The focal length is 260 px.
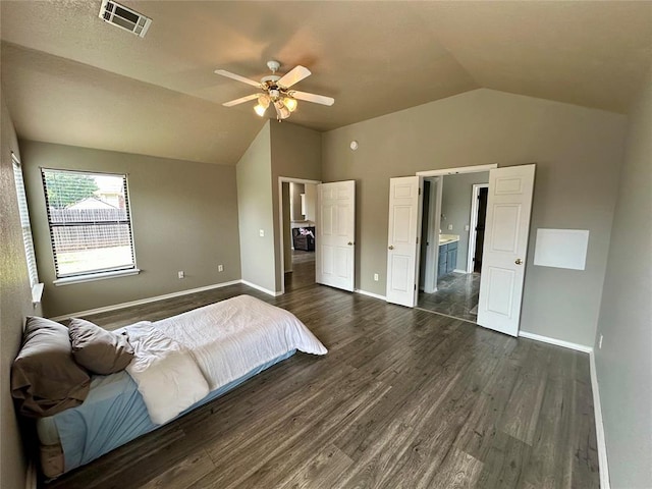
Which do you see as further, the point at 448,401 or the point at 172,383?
the point at 448,401

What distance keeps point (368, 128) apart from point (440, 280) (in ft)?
11.5

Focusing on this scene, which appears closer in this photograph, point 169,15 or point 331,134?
point 169,15

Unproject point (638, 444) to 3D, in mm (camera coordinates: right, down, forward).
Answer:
(1400, 897, 1164)

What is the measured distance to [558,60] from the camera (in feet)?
6.70

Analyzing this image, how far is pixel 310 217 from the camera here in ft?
35.2

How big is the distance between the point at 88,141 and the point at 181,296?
281 cm

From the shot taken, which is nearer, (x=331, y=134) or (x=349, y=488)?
(x=349, y=488)

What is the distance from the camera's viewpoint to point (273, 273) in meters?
4.80

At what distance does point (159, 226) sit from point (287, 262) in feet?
9.67

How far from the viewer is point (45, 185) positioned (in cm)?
360

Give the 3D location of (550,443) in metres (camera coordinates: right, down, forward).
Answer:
(1.54, 1.37, 1.79)

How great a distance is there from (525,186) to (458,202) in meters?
3.37

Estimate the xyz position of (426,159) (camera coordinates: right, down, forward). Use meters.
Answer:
(1.51, -1.28, 3.91)

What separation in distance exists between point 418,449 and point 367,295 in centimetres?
312

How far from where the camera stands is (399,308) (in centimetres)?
421

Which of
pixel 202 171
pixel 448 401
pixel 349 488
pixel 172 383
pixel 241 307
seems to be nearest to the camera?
pixel 349 488

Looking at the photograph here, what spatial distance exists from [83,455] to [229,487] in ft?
3.20

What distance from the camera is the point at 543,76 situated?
7.87 feet

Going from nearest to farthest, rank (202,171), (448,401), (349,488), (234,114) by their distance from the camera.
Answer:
(349,488) → (448,401) → (234,114) → (202,171)

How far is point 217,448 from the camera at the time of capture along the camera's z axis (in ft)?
5.80

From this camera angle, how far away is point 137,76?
9.68 feet

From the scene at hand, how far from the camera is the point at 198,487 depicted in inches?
59.6
